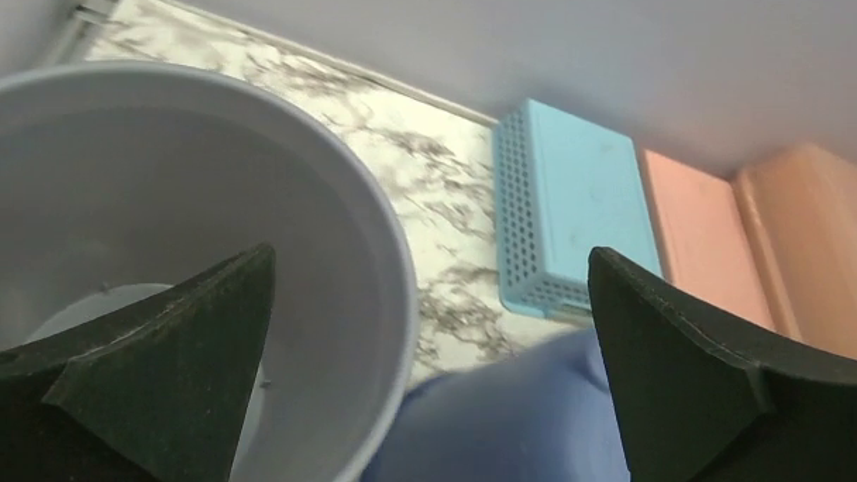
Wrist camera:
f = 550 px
> does the grey bucket at pixel (145, 171) fall within 500 millimetres of gripper tips
[A] No
[B] Yes
[B]
